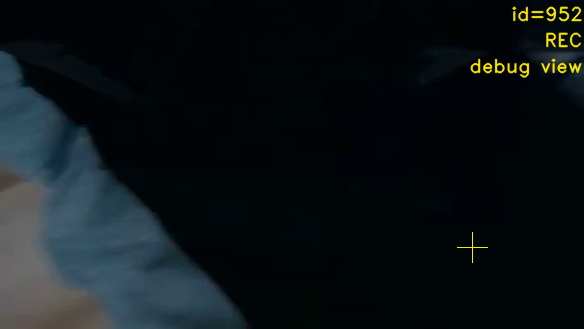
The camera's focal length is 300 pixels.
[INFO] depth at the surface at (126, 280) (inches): 5.9
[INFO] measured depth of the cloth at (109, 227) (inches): 6.0
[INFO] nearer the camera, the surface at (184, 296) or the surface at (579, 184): surface at (184, 296)
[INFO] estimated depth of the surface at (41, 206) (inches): 6.1
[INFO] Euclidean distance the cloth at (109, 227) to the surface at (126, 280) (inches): 1.1
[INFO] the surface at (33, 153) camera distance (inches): 6.2
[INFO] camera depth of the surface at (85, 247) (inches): 6.0
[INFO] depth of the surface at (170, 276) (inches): 6.0
